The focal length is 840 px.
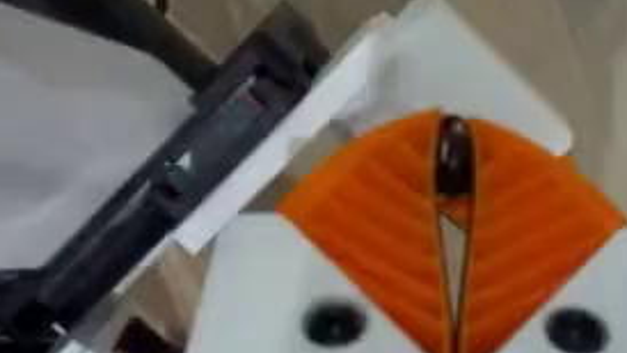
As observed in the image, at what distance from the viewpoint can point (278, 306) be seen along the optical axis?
0.12 meters

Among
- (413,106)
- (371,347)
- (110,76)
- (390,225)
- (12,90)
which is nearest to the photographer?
(371,347)

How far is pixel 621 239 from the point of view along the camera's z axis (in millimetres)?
122

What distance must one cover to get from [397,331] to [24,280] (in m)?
0.13

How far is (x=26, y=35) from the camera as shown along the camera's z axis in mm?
158

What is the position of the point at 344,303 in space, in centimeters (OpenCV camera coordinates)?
(0.5, 1.7, 11.8)

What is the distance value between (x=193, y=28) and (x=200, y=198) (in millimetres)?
195

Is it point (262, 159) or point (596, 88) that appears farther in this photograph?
point (596, 88)

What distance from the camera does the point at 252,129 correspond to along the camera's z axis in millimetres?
194

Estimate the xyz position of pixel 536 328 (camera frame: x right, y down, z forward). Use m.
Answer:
(0.029, 0.020, 0.109)

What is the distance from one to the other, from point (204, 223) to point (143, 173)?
0.060 ft

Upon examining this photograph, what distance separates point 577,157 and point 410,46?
205 millimetres

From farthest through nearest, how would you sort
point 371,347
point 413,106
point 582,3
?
point 582,3 > point 413,106 > point 371,347

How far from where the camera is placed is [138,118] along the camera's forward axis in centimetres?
18.7

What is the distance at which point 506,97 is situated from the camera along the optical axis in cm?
19.6

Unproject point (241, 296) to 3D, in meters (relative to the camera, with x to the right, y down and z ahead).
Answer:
(-0.010, 0.017, 0.121)

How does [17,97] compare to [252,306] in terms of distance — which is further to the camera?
[17,97]

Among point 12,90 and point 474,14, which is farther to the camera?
point 474,14

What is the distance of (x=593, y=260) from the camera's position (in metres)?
0.12

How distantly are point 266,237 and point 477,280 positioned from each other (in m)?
0.03

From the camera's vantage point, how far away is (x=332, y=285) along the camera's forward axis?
121mm

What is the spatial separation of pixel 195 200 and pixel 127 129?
0.079 feet

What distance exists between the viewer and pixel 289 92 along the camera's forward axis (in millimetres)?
193
